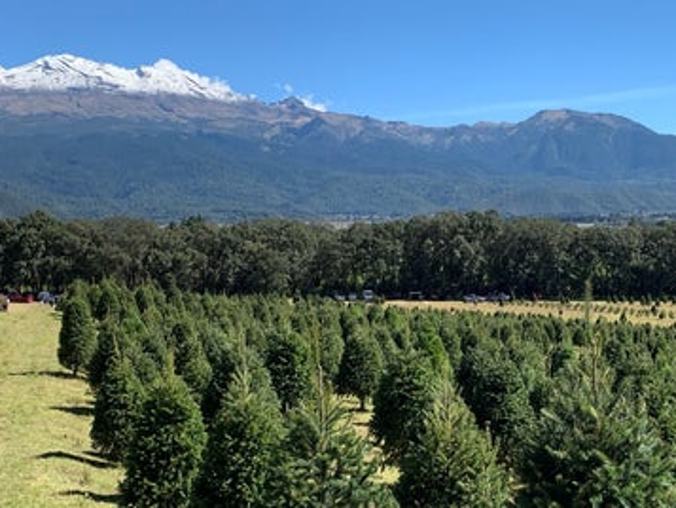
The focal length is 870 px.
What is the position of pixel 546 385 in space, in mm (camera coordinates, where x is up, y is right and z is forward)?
(-4296, 6766, 27747)

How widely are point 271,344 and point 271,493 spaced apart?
18.2 m

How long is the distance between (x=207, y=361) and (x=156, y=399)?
16.2 m

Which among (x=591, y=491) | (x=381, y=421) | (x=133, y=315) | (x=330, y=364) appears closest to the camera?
(x=591, y=491)

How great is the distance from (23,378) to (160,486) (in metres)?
20.6

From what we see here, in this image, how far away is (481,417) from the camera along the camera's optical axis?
27907 mm

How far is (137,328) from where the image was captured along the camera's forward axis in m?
38.9

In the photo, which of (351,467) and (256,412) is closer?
(351,467)

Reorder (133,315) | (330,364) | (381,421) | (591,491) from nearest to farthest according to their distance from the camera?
(591,491) → (381,421) → (330,364) → (133,315)

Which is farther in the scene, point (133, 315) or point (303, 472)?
point (133, 315)

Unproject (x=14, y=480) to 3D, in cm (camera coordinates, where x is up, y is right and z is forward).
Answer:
(-507, -716, 2064)

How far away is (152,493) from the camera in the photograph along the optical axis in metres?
17.4

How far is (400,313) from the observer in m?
55.0

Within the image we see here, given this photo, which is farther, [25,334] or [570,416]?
[25,334]

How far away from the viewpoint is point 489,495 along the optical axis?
1361 cm

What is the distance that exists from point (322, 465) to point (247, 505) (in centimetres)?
314

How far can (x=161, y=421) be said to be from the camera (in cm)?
1788

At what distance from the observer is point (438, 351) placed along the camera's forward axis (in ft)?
113

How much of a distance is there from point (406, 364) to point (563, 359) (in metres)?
13.9

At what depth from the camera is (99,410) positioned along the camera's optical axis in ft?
77.2

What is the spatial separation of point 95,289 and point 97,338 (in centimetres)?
2113

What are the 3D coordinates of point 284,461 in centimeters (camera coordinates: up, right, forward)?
(-320, -80, 1366)

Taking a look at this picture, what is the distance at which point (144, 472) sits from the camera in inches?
691
